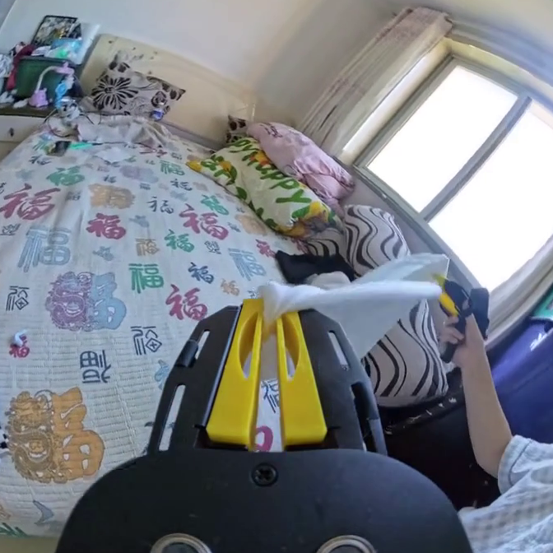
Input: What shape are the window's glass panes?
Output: The window's glass panes are rectangular, though the lens makes them look tilted.
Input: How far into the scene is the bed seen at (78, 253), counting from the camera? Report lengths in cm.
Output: ~44.3 centimeters
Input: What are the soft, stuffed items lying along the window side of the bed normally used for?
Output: Resting your head on
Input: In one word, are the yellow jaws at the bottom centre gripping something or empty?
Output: Gripping
